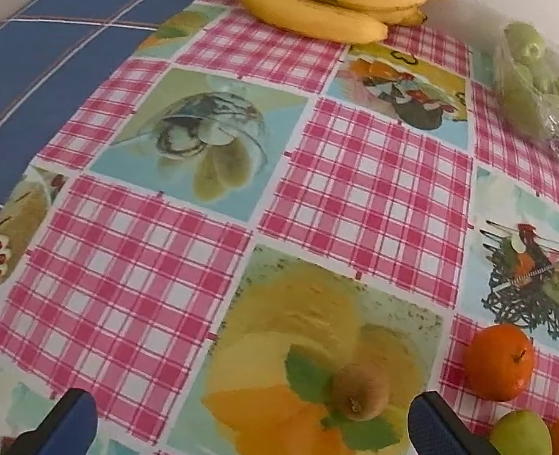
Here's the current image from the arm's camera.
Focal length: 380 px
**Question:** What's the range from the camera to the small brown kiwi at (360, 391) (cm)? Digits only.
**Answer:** 14.6

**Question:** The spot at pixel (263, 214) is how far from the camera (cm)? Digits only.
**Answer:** 21.1

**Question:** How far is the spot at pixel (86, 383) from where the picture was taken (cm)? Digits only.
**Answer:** 15.5

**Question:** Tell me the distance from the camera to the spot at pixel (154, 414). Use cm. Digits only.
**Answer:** 15.2

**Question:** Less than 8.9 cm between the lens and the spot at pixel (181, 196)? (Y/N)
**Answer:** N.

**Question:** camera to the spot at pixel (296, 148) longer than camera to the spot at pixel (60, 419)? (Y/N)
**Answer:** Y.

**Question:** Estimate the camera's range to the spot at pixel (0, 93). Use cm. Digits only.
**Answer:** 26.6

